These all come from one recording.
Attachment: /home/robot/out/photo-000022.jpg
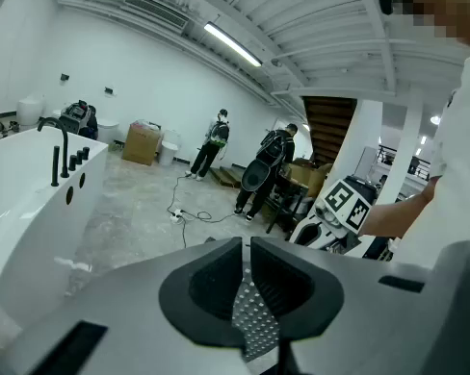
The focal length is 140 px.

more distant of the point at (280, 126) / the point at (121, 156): The point at (280, 126)
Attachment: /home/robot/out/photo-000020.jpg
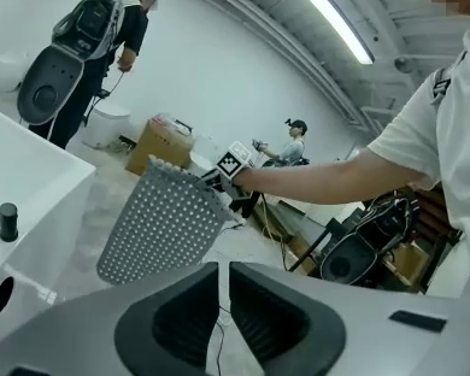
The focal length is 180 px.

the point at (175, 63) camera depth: 210 cm
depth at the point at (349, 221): 218 cm
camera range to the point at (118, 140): 219 cm
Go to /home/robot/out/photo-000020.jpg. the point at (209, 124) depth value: 260 cm
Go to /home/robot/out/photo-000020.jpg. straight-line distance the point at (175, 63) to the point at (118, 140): 133 cm
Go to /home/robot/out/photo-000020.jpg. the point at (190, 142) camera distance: 205 cm
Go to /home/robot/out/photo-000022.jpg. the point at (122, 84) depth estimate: 213 cm
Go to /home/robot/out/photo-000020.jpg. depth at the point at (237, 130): 275 cm
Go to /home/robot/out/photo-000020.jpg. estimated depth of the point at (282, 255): 239 cm
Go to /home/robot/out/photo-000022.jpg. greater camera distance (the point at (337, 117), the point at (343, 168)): The point at (337, 117)
